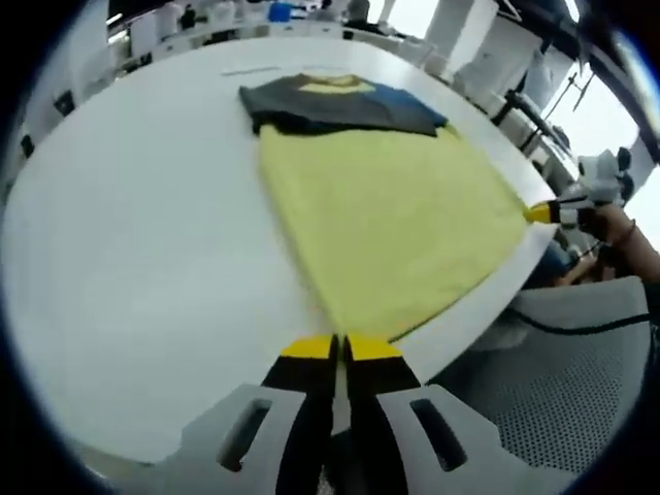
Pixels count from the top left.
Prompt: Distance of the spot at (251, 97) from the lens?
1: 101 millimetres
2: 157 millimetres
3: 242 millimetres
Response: 3

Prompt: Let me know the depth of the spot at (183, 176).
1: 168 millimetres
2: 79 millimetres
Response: 1

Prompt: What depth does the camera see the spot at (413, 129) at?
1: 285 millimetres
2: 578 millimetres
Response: 1

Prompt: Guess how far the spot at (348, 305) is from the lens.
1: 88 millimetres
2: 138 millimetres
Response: 2

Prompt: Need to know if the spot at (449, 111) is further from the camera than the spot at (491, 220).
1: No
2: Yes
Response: 2

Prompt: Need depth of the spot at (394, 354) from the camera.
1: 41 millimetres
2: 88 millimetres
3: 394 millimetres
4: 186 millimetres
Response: 2

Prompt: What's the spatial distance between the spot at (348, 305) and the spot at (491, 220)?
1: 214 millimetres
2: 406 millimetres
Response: 1

